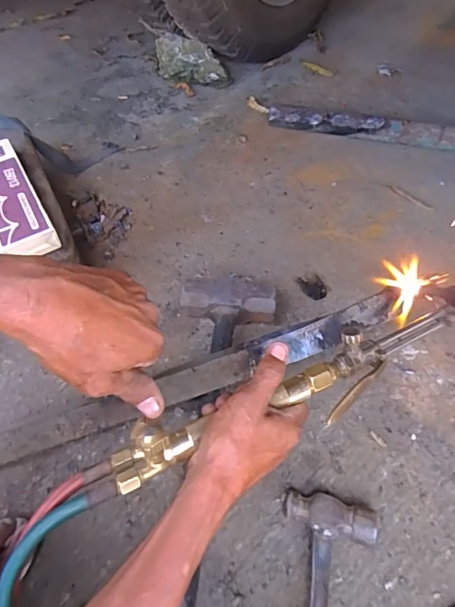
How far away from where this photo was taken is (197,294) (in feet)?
2.40

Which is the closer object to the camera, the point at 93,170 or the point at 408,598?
the point at 408,598

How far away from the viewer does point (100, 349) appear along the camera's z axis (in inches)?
12.33

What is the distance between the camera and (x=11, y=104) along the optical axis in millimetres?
1274

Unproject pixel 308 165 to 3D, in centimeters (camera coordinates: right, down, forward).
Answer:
(19.5, -34.0, 100.7)

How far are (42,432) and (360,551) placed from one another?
1.410 feet

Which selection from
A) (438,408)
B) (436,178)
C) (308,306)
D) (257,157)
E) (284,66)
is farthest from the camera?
(284,66)

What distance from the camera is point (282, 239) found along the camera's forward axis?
869mm

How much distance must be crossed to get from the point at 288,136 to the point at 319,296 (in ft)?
1.69

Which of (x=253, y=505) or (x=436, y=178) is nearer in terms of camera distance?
(x=253, y=505)

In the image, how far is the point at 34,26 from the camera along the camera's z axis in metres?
1.66

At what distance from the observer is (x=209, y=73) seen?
4.045ft

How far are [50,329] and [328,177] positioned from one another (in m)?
0.82

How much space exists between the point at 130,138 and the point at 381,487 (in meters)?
0.97

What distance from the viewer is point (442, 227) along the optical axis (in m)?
0.85

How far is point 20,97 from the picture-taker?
129.4 cm

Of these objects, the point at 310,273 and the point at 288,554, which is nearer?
the point at 288,554

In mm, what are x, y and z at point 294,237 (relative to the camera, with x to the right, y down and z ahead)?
(137, -144, 871)

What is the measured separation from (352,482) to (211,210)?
0.59 m

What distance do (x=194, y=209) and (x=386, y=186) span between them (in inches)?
16.65

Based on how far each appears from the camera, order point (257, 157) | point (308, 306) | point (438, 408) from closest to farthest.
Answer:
point (438, 408) → point (308, 306) → point (257, 157)

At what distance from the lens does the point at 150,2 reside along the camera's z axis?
117.0 cm

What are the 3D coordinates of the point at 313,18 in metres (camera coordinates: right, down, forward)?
(0.293, -0.972, 1.340)
